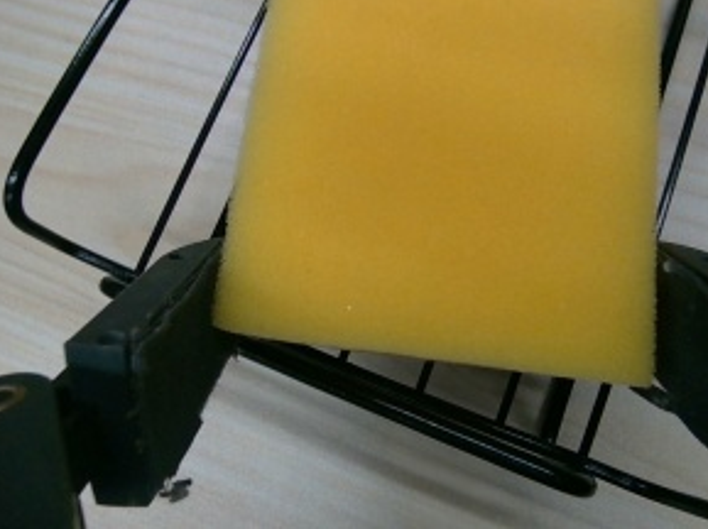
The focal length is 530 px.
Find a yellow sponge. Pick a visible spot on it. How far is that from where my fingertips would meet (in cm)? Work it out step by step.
Where the fingertips would meet: pixel (428, 265), depth ≈ 11.2 cm
Yellow sponge: pixel (442, 216), depth ≈ 8.3 cm
Ahead = object depth - fingertip depth = 8.3 - 11.2 = -2.9 cm
Right of the fingertips ≈ 0.0 cm
Down from the fingertips ≈ -0.9 cm
Distance = sqrt(ahead^2 + right^2 + down^2) = sqrt((-2.9)^2 + 0.0^2 + (-0.9)^2) = 3.0 cm
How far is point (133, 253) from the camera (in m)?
0.162
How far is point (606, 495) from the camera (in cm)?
13.5
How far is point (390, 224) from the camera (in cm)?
8.4
